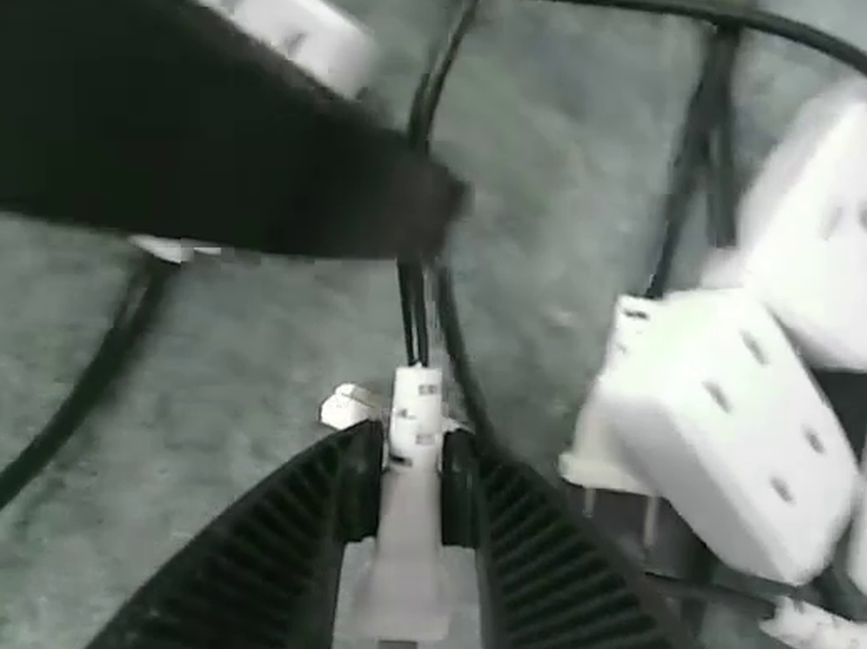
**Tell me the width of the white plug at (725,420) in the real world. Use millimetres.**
About 34 millimetres.

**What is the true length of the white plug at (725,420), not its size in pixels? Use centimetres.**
About 5.2 centimetres.

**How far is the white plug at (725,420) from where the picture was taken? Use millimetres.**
About 127 millimetres.

